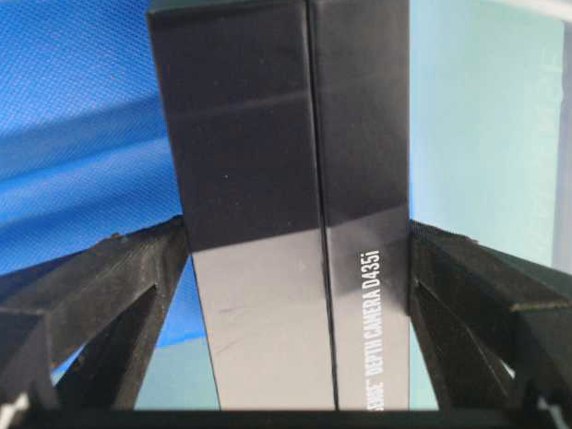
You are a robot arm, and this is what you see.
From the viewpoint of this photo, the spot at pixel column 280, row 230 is 0.131 m away.
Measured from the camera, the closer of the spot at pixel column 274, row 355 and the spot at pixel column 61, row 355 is the spot at pixel column 61, row 355.
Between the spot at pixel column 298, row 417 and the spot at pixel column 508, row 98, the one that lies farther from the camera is the spot at pixel column 508, row 98.
